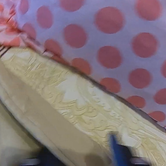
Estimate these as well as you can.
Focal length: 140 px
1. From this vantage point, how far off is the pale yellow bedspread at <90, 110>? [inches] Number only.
6.0
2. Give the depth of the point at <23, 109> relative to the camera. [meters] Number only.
0.109
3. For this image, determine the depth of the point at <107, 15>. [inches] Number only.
4.8
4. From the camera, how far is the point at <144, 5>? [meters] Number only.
0.108
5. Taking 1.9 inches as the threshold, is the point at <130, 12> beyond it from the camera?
yes
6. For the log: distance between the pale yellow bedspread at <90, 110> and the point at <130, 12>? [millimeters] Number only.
114
